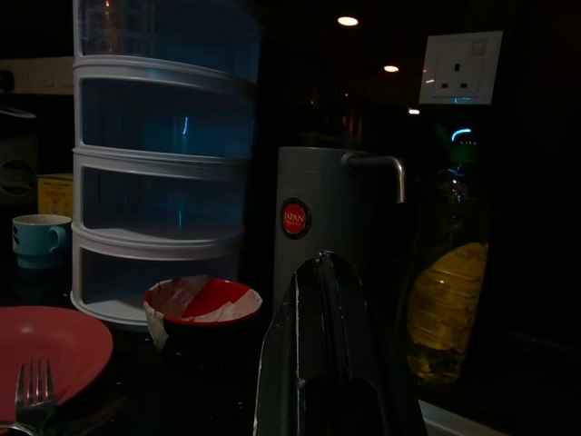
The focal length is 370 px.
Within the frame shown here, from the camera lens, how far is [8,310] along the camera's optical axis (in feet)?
1.41

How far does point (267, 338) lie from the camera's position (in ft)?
0.26

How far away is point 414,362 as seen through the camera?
1.447 ft

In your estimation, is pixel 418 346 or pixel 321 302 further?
pixel 418 346

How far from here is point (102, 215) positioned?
1.601ft

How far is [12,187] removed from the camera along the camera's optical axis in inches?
35.70

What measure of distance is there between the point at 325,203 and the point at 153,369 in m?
0.25

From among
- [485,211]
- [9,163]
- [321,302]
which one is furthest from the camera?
[9,163]

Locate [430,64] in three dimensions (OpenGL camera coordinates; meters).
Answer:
(0.172, 0.179, -0.464)

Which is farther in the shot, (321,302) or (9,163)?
(9,163)

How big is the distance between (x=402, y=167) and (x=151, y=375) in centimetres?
31.4

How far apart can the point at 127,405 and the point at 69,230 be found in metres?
0.41

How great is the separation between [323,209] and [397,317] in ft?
0.55

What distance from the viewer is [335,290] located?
0.08 meters

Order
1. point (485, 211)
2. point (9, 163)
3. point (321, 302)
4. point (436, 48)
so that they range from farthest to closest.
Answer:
point (9, 163) > point (436, 48) > point (485, 211) > point (321, 302)

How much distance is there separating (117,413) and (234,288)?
193mm

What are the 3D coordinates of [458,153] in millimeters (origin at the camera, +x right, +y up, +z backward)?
(178, 58, -399)

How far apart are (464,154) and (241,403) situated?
339mm

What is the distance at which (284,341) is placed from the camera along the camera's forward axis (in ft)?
0.24

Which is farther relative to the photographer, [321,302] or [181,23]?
[181,23]

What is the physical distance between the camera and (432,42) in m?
0.46

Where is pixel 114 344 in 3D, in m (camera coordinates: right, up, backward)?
(-0.201, -0.154, -0.413)

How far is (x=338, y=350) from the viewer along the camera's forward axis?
71 millimetres
